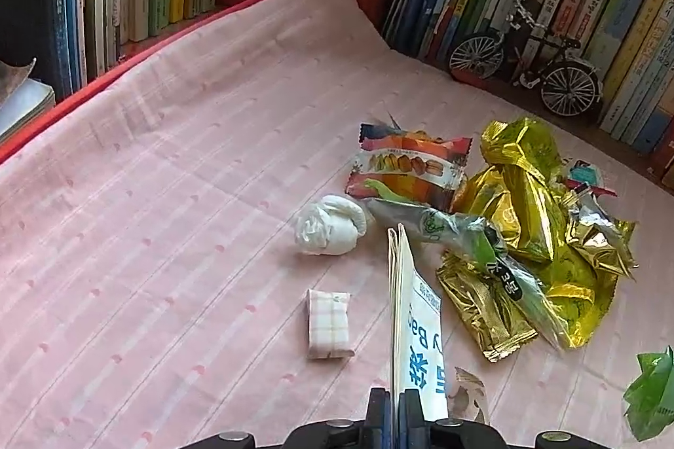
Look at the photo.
Given a maximum jaw aperture of 2cm, is the white tissue wad too wide to be grasped between the jaws? Reply YES or NO.
YES
Which side is the pink cloth at <107, 263> on compared to the orange snack packet at <411, 165> in the image, right or left?
left
Where is the pink cloth at <107, 263> vertically in the frame compared to the orange snack packet at <411, 165>, up or down?
down
Is the small checked packet at <327, 325> wider than 3.5cm across? Reply YES or NO.
NO
Would a person carrying the small checked packet at <327, 325> over to the pink cloth at <107, 263> have to move it toward the right or the left side of the photo?
left
Toward the small checked packet at <327, 325>, does the orange snack packet at <411, 165> need to move up or down in the image?
down
To move the pink cloth at <107, 263> onto the spot where the white tissue wad at <329, 224> is, which way and how far in camera left/right, up/down and forward/back? A rough figure will do.
14cm right, then 2cm up, then 3cm forward
